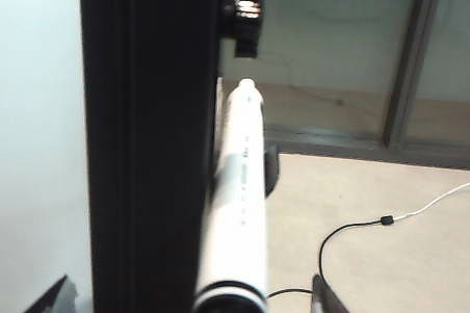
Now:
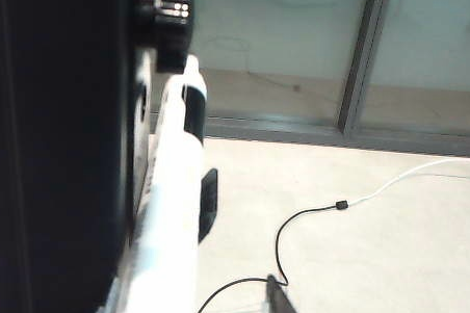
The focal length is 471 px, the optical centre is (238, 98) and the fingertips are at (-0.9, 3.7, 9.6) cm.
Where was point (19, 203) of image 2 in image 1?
[127, 153]
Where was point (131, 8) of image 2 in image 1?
[219, 6]
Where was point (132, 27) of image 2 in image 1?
[219, 20]
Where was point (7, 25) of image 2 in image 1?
[130, 16]
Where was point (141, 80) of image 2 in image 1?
[222, 65]
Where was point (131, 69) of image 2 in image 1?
[216, 54]
